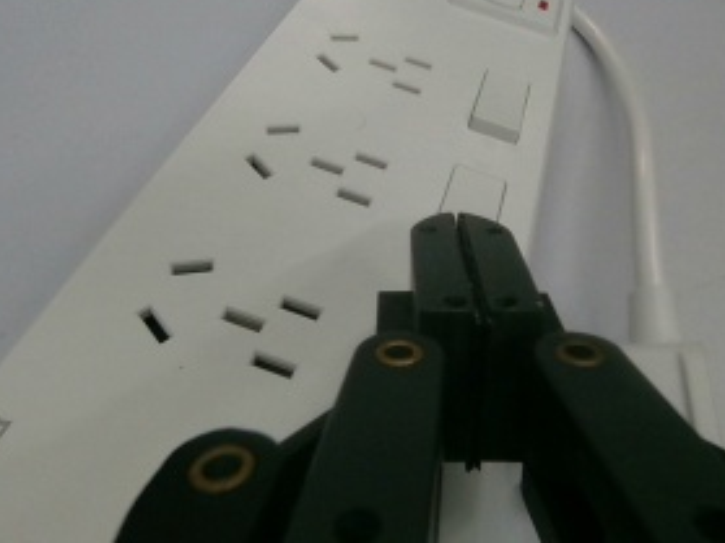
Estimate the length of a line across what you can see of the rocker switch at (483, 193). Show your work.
Actual span ≈ 1.4 cm
Endpoints: (448, 188), (505, 197)
Apparent span = √((505 − 448)² + (197 − 188)²) = 58 px
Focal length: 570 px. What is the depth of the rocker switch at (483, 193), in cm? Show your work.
Depth = focal length × actual span / apparent span = 570 × 1.4 / 58 = 13.8 cm
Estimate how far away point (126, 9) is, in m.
0.20
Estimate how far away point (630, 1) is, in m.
0.26
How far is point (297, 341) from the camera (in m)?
0.11
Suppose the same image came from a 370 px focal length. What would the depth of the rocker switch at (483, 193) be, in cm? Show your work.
Depth = focal length × actual span / apparent span = 370 × 1.4 / 58 = 8.9 cm
